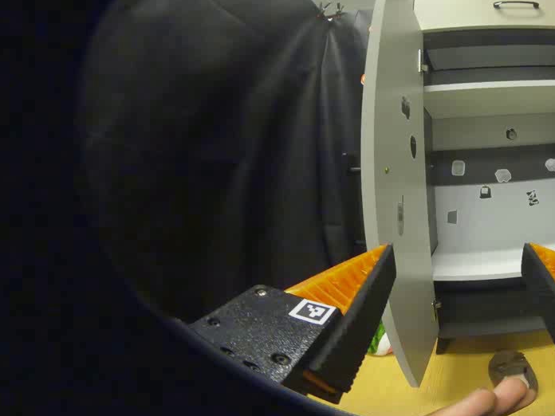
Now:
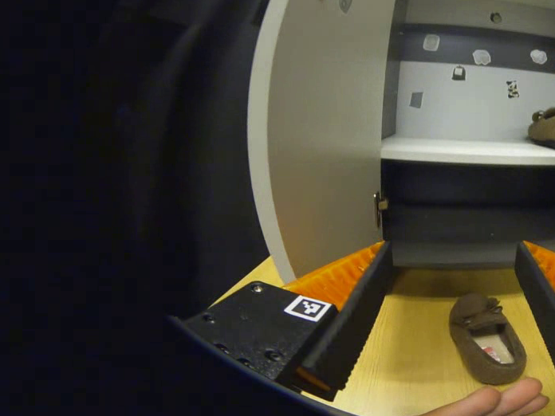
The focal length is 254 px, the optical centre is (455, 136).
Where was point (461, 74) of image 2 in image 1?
[487, 193]
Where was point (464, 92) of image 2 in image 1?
[492, 207]
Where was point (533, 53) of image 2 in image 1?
[547, 163]
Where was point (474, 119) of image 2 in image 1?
[503, 226]
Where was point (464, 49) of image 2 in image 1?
[487, 170]
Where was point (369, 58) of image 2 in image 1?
[418, 233]
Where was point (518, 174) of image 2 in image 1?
hidden
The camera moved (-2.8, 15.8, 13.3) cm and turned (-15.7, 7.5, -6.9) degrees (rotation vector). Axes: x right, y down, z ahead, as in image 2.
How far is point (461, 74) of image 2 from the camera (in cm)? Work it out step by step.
Same point in image 1: (487, 193)
Lens distortion: too large to triangulate
Depth by eye ≈ 62.3 cm
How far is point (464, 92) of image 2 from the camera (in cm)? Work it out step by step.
Same point in image 1: (492, 207)
Lens distortion: too large to triangulate
Depth by eye ≈ 63.0 cm
